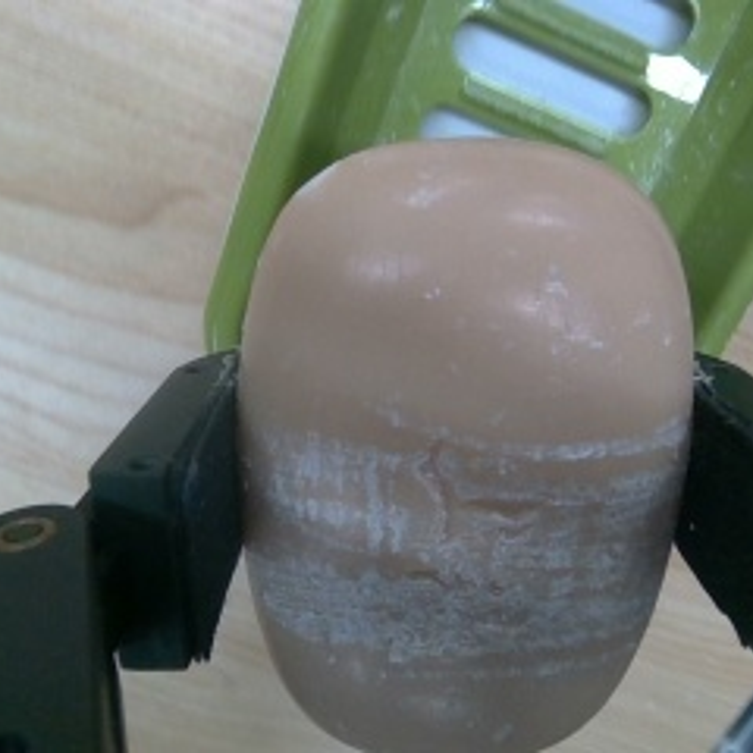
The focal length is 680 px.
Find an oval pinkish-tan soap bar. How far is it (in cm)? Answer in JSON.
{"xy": [465, 368], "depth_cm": 6.8}
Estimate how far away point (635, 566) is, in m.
0.080
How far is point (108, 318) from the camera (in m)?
0.160
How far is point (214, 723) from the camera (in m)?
0.205
